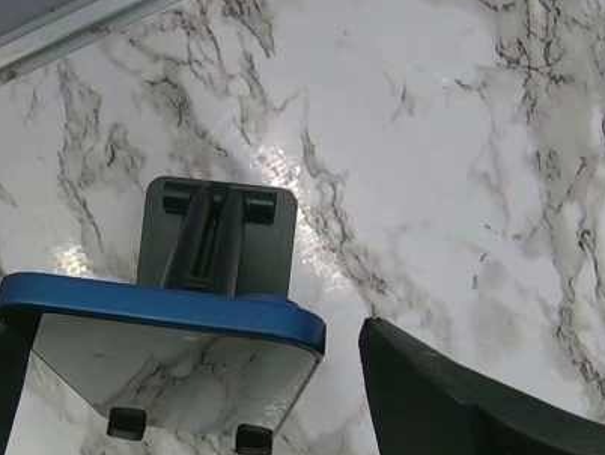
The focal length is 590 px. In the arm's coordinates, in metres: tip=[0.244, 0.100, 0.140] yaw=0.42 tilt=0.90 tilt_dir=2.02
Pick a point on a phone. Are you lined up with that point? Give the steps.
Phone: at (161, 320)
Going straight down, the gripper lands at: (192, 334)
Gap right in the picture: about -0.004 m
Gap up in the picture: about 0.006 m
Picture right, in the arm's axes = (cos(yaw), sin(yaw)) = (cos(0.42), sin(0.42)) = (0.913, 0.408)
Picture up, in the arm's axes = (-sin(yaw), cos(yaw)) = (-0.408, 0.913)
Move = gap right * picture right + gap up * picture up = -0.004 * (0.913, 0.408) + 0.006 * (-0.408, 0.913) = (-0.006, 0.004) m
Goal = tip + move = (0.244, 0.100) + (-0.006, 0.004) = (0.238, 0.104) m
Length of the move = sqrt((-0.006)^2 + 0.004^2) = 0.007 m
Lined up (within 0.02 m)? 0.007 < 0.02, so yes
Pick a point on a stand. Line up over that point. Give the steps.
Stand: at (218, 226)
Going straight down, the gripper lands at: (192, 334)
Gap right in the picture: about 0.003 m
Gap up in the picture: about 0.034 m
Picture right, in the arm's axes = (cos(yaw), sin(yaw)) = (cos(0.42), sin(0.42)) = (0.913, 0.408)
Picture up, in the arm's axes = (-sin(yaw), cos(yaw)) = (-0.408, 0.913)
Move = gap right * picture right + gap up * picture up = 0.003 * (0.913, 0.408) + 0.034 * (-0.408, 0.913) = (-0.011, 0.032) m
Goal = tip + move = (0.244, 0.100) + (-0.011, 0.032) = (0.233, 0.132) m
Length of the move = sqrt((-0.011)^2 + 0.032^2) = 0.034 m
Lined up to begin with (within 0.02 m)? 0.034 >= 0.02, so no
